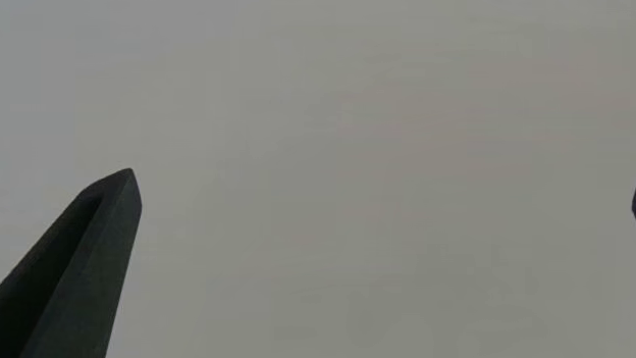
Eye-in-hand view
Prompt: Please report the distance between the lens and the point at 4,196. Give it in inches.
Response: 11.4 in

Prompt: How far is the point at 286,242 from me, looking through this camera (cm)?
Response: 26.5 cm

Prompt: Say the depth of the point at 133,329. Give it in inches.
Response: 9.2 in

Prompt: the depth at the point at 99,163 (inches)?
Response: 12.1 in

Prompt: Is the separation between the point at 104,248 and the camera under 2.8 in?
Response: Nope

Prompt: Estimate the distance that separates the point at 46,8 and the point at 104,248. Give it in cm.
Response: 37.6 cm

